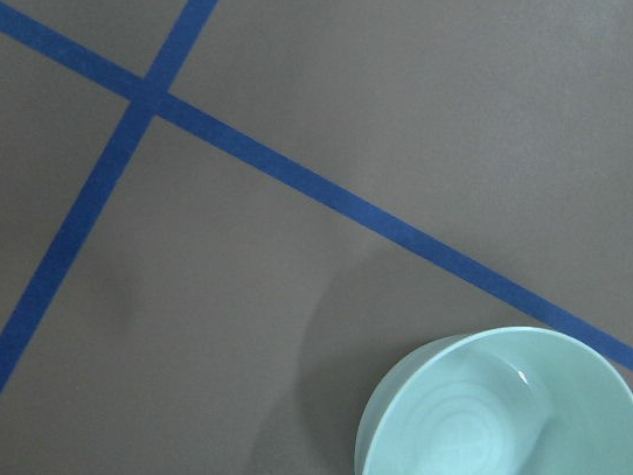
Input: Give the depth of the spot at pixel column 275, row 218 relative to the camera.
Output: around 220 mm
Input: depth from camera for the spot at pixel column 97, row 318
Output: around 206 mm
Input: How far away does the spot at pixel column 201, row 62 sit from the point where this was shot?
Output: around 214 mm
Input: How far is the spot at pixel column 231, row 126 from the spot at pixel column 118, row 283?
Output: around 74 mm
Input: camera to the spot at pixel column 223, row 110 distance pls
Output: around 216 mm
